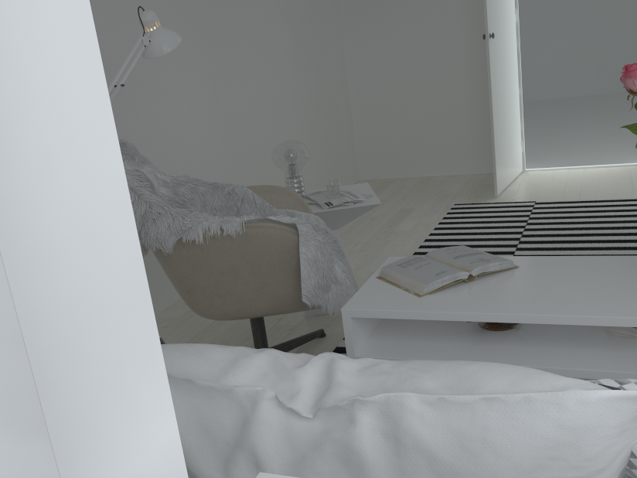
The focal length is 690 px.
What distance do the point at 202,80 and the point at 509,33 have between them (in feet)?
8.42

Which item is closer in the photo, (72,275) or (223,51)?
(72,275)

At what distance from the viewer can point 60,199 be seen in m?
0.29

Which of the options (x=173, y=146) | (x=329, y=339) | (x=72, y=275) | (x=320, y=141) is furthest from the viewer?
(x=320, y=141)

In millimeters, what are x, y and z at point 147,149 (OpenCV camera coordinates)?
(-867, -452, 3463)

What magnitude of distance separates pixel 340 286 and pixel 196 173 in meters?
1.79

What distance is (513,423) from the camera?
570 millimetres

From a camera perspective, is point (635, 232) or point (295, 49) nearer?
point (635, 232)

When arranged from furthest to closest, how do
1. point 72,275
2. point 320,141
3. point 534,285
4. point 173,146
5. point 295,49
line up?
point 320,141 > point 295,49 > point 173,146 > point 534,285 > point 72,275

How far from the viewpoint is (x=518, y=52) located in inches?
217

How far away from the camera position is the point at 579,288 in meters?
1.76

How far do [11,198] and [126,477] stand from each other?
0.48 feet

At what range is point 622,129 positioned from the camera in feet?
23.4

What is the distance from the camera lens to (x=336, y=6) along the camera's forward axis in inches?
232

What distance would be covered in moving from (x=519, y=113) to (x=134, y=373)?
5.64m

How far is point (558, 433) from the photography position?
552 millimetres

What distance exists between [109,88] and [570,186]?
3.91 meters

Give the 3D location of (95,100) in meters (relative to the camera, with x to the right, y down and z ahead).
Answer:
(-0.10, -0.06, 0.31)

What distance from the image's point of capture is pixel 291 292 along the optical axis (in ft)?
7.75

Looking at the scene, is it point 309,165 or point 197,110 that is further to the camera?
point 309,165

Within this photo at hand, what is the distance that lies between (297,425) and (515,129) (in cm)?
513

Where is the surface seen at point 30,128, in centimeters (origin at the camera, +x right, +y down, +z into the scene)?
(-12, -4, 28)

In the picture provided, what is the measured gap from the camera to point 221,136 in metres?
4.12
